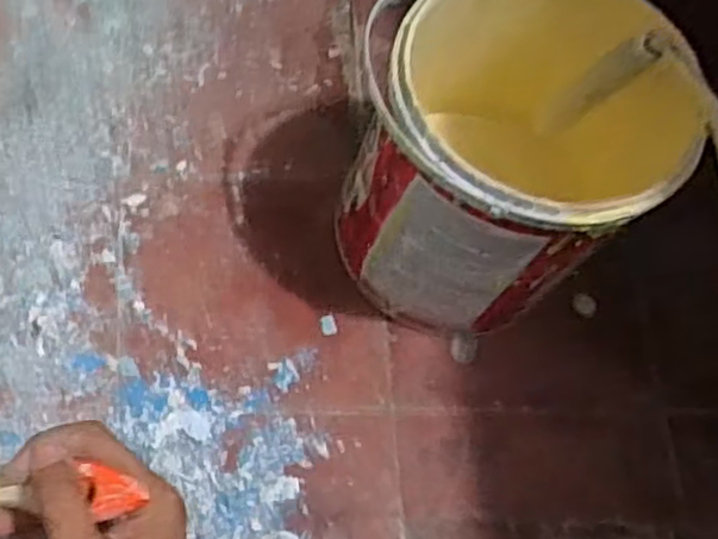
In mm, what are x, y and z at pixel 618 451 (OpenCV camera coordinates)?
(181, 135, 655)

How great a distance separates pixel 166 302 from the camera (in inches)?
24.53

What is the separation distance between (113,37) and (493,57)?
30.9 cm

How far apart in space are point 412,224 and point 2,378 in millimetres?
301

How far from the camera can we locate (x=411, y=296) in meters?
0.630

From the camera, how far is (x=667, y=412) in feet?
2.162

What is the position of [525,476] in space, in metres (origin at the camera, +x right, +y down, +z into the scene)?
(0.113, 0.148, 0.621)

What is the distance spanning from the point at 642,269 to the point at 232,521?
348 mm

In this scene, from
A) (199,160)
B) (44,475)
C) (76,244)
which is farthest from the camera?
(199,160)

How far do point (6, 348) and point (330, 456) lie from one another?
246mm

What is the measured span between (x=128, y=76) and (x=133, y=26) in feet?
0.171

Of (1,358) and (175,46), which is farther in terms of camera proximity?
(175,46)

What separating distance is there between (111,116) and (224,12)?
0.480 ft

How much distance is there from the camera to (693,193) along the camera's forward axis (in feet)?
2.009

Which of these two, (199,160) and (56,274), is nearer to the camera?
(56,274)

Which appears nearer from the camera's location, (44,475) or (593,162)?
(44,475)

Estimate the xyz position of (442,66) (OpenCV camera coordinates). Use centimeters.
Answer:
(5.3, -14.3, 66.0)

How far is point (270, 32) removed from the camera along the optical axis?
761mm

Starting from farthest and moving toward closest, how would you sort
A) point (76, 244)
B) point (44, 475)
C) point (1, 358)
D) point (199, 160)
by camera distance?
point (199, 160) > point (76, 244) > point (1, 358) > point (44, 475)

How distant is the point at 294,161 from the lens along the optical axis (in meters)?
0.706

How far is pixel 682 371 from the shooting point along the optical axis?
2.142ft

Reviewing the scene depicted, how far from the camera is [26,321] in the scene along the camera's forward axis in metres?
0.582

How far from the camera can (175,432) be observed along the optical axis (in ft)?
1.898
